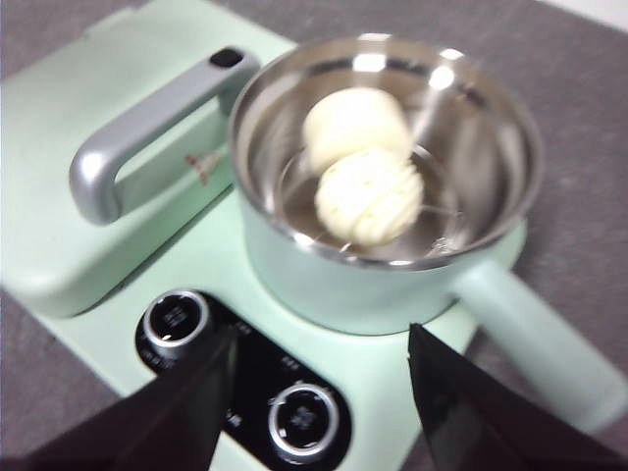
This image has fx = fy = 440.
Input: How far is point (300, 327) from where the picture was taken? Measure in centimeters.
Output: 25.5 cm
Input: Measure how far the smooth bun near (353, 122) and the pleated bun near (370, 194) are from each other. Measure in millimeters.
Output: 50 mm
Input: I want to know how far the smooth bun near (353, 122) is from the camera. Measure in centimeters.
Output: 24.8 cm
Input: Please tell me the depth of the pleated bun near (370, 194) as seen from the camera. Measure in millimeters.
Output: 223 mm
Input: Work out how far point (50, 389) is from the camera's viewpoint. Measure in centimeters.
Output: 27.9 cm
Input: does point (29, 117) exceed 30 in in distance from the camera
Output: nope
